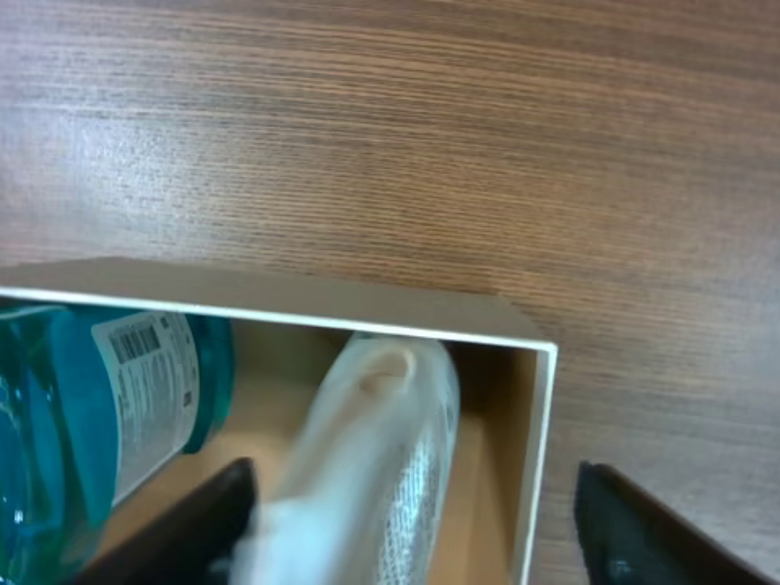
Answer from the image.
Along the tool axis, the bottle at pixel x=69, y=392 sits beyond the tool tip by 39 mm.
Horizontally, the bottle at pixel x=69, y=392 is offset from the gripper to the left.
